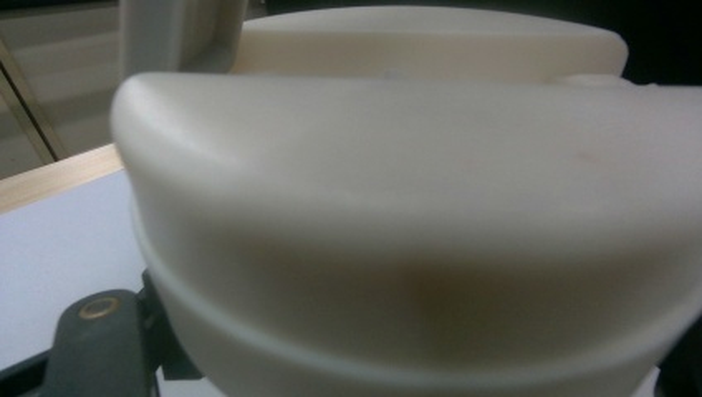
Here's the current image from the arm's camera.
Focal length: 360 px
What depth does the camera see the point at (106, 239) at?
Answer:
It's about 19.3 cm away.
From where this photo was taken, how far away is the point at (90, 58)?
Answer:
Roughly 111.6 cm from the viewpoint.
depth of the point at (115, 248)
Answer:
Its depth is about 18.6 cm.
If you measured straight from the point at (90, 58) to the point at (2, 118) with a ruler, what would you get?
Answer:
Around 29.0 cm.
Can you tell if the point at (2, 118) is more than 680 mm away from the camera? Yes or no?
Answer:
yes
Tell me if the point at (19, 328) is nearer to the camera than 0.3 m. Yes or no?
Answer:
yes
